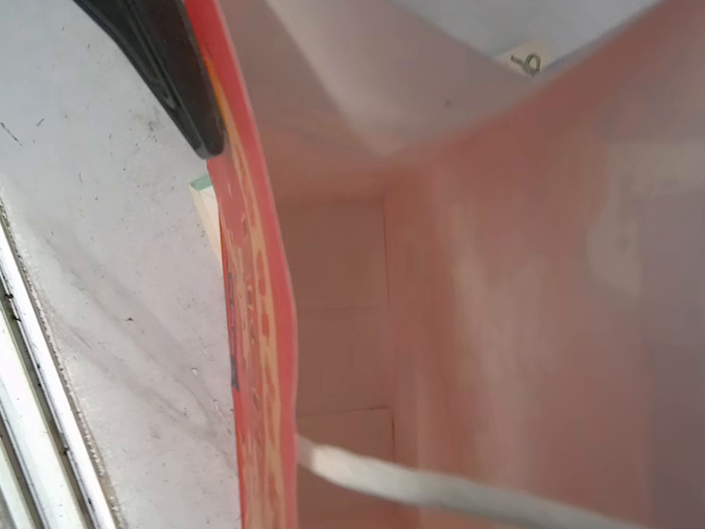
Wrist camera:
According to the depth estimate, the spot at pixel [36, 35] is 30.6 centimeters from the camera.
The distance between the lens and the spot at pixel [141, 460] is 30.1 centimeters.
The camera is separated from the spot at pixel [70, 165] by 30.5 centimeters.
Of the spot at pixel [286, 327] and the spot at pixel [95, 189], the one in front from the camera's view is the spot at pixel [286, 327].
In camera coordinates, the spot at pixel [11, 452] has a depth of 28.4 centimeters.
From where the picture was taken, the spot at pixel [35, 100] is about 30.2 centimeters away.
